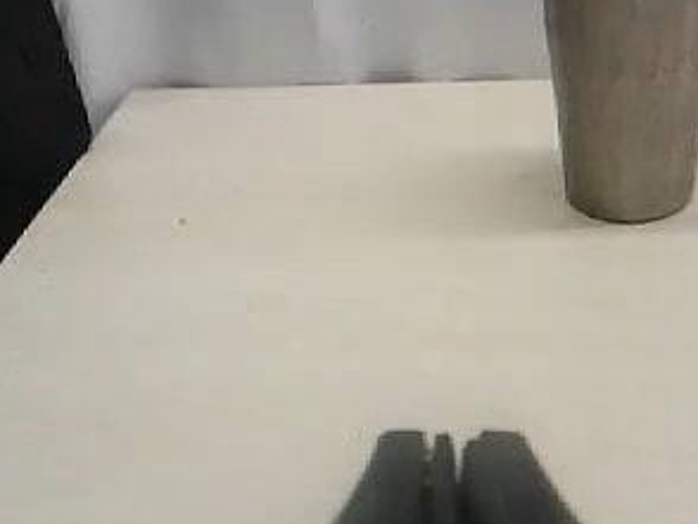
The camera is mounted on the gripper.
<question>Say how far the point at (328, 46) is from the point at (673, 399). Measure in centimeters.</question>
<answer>Estimated: 33.9 centimeters.</answer>
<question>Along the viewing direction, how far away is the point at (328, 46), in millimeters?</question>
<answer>676 millimeters from the camera.</answer>
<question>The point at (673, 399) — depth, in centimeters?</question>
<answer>About 41.6 centimeters from the camera.</answer>
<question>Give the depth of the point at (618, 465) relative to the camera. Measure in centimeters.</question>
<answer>Around 38.9 centimeters.</answer>
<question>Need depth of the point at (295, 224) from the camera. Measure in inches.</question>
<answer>Around 21.9 inches.</answer>
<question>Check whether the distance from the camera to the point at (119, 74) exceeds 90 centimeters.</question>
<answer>no</answer>
